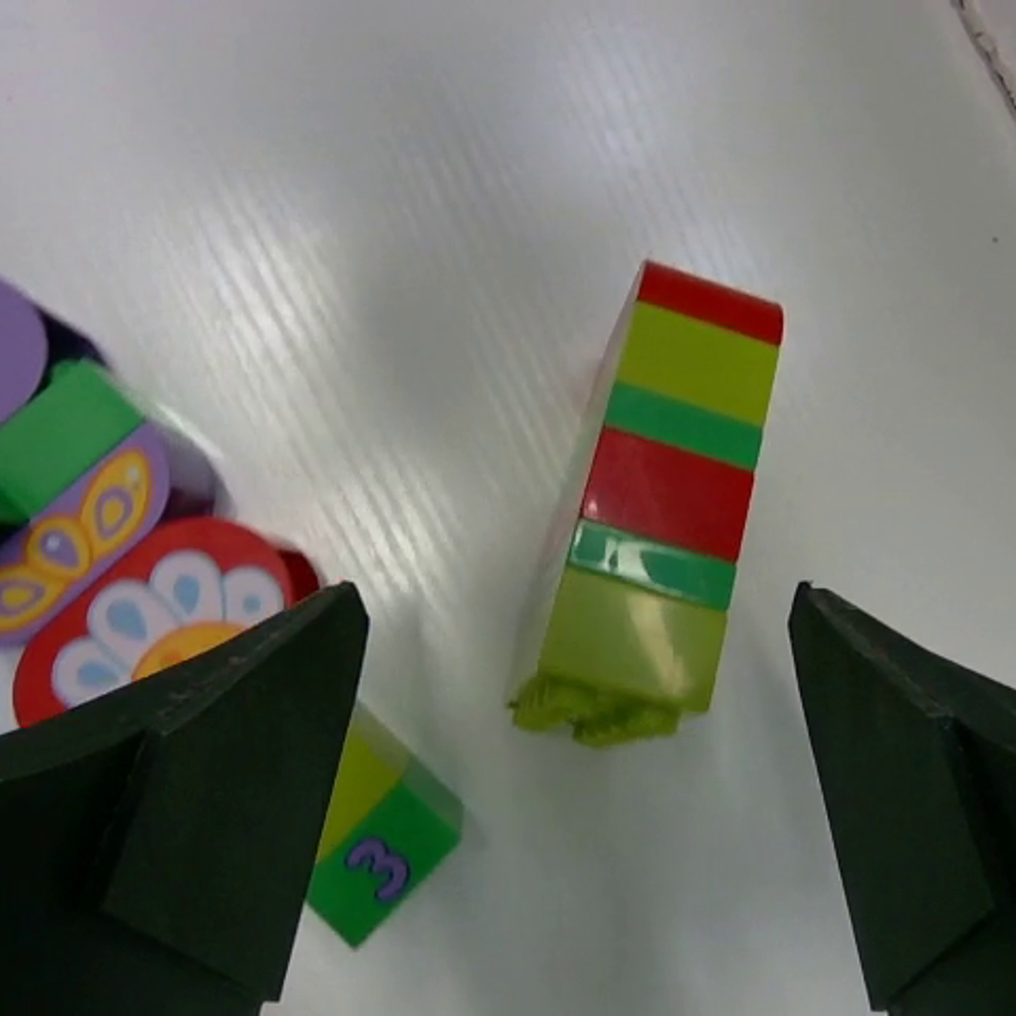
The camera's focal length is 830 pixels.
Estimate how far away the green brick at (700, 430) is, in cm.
16.1
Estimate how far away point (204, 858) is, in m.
0.09
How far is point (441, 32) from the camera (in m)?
0.23
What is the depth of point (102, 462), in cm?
17.8
